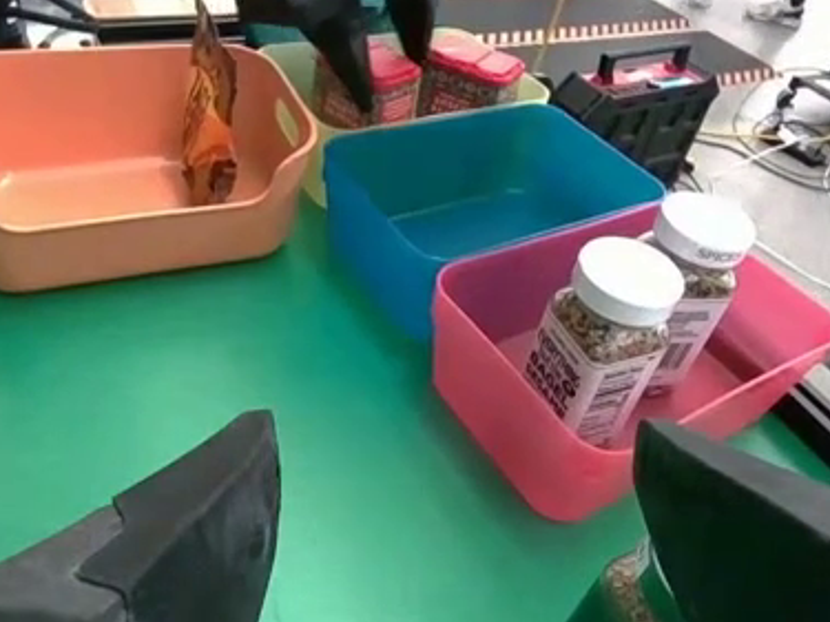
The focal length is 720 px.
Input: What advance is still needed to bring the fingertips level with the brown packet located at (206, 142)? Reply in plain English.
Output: The brown packet located at (206, 142) lies ahead of the gripper tips, along the gripper axis, by 33.1 centimetres.
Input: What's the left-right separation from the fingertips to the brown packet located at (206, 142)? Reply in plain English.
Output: Centering the tool tip on the brown packet located at (206, 142) calls for a sideways translation of 12.2 centimetres left.
